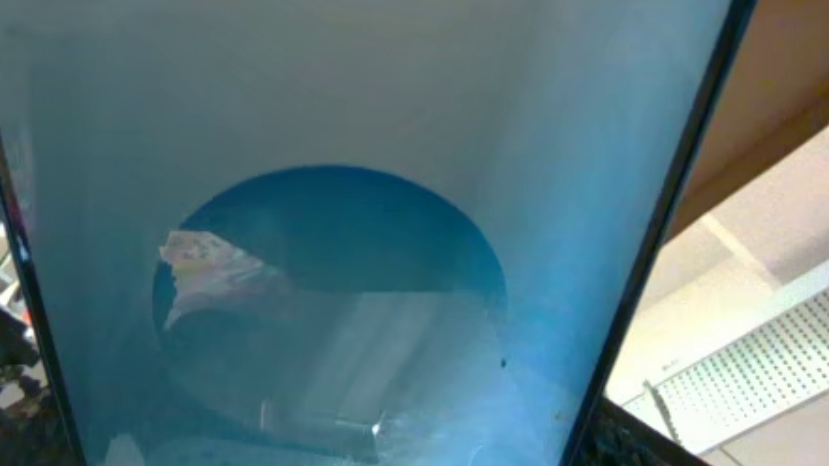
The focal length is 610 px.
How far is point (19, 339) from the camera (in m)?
0.485
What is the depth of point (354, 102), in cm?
6.8
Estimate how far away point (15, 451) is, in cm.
8.2
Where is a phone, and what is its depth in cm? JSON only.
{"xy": [343, 83], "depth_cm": 6.7}
